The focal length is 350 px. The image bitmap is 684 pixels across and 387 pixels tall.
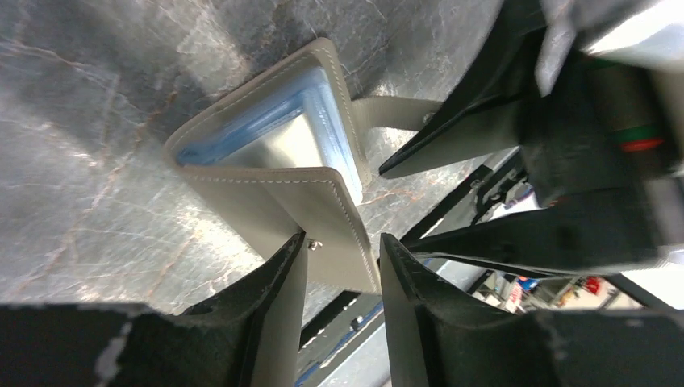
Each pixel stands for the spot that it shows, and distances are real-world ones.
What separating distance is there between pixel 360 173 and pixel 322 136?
0.05 meters

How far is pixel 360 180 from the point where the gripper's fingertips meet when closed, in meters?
0.08

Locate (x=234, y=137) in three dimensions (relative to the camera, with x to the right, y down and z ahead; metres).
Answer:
(-0.049, -0.025, 0.150)

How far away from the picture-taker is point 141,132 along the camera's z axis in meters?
0.13

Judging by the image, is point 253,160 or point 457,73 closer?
point 253,160

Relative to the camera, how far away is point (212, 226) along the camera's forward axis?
6.98 inches

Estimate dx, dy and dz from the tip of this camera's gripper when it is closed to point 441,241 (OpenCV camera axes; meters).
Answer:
(0.046, 0.003, 0.013)

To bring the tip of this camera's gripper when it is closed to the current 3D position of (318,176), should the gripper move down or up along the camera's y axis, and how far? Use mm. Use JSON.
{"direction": "up", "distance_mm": 25}

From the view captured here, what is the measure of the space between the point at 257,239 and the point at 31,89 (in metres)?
0.11

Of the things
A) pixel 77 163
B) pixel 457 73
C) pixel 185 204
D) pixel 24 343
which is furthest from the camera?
pixel 457 73

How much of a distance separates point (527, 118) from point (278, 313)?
0.468ft

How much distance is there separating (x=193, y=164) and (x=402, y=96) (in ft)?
0.41

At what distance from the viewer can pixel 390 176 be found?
0.21 m

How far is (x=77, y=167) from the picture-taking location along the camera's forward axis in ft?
0.40

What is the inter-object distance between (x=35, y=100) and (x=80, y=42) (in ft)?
0.07

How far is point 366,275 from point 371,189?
0.09m

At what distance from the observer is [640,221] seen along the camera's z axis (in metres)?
0.09

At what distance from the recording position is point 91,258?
0.478 ft

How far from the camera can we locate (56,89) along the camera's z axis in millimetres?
106

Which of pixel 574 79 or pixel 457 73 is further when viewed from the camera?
pixel 457 73

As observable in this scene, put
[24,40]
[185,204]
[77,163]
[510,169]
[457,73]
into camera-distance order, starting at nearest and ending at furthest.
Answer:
1. [24,40]
2. [77,163]
3. [185,204]
4. [457,73]
5. [510,169]

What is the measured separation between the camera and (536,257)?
0.12 m

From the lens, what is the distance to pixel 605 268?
9.9 cm

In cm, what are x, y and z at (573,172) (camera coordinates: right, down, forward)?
(8.1, -0.8, 12.4)

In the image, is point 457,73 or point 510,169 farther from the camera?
point 510,169

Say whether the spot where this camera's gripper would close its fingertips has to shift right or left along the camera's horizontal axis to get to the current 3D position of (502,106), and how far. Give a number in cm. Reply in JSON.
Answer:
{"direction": "right", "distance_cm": 6.8}

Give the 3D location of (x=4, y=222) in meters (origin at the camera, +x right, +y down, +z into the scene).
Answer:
(-0.117, 0.009, 0.118)
